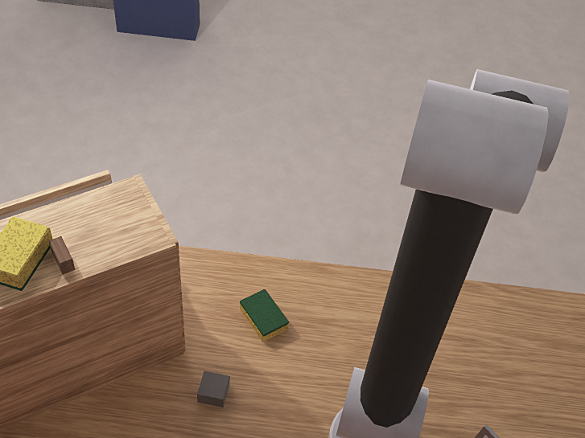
| the spot at 13,210 depth estimate (meters) | 1.37 |
| distance camera to the block seen at 213,389 (meters) | 1.36 |
| depth at the sponge seen at 16,253 (meters) | 1.11 |
| camera proximity the spot at 461,99 vs the spot at 528,202 | spot at 461,99 |
